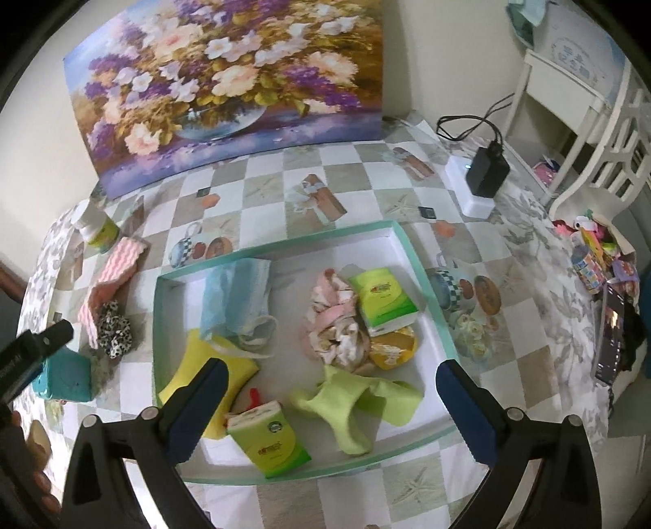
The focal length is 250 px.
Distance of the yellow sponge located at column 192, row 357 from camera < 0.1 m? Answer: no
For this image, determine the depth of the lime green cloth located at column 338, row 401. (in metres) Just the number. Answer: 0.162
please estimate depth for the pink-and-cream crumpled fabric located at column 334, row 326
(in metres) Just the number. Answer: 0.214
